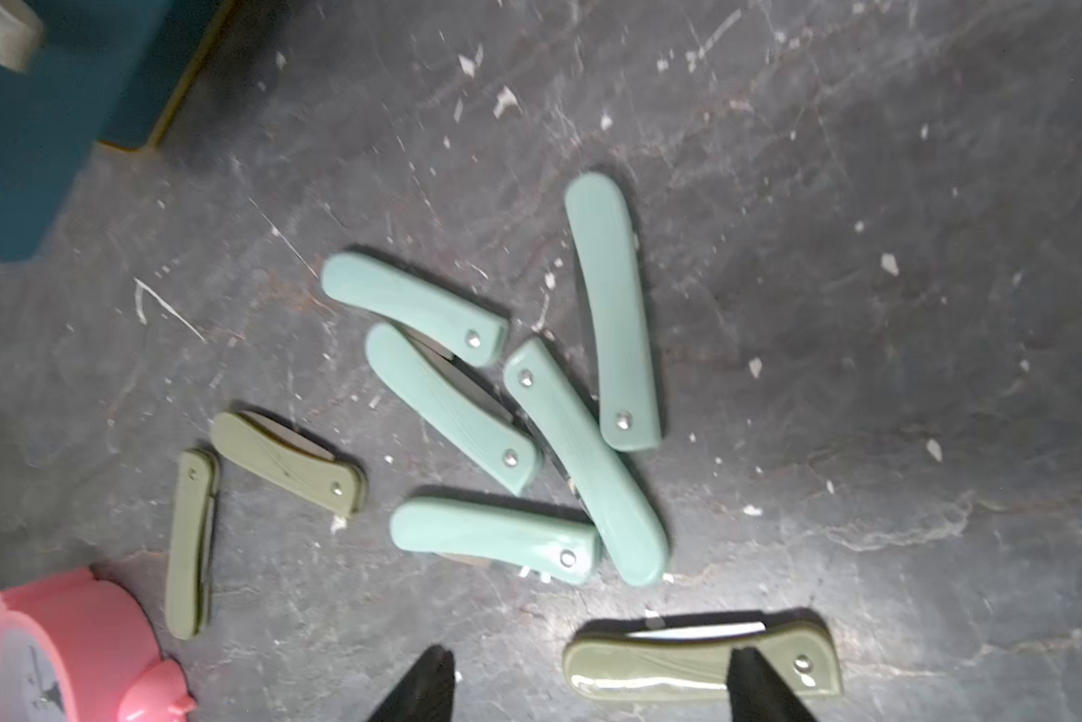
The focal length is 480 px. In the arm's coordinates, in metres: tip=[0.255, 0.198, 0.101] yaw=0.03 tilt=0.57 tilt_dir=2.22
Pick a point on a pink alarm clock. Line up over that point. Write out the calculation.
Pink alarm clock: at (76, 688)
Spot straight below the gripper: (685, 536)
Error right in the image ≈ -0.317 m
Error up in the image ≈ -0.099 m
Image right, in the arm's axes = (cos(yaw), sin(yaw)) = (cos(0.03), sin(0.03)) = (1.000, 0.030)
Image up, in the arm's axes = (-sin(yaw), cos(yaw)) = (-0.030, 1.000)
Move = error right × image right + error up × image up = -0.317 × (1.000, 0.030) + (-0.099) × (-0.030, 1.000) = (-0.314, -0.109) m
Target = tip + move = (0.255, 0.198) + (-0.314, -0.109) = (-0.059, 0.089) m
Distance to move = √((-0.314)² + (-0.109)²) = 0.332 m
Lined up already (within 0.02 m)? 0.332 ≥ 0.02, so no
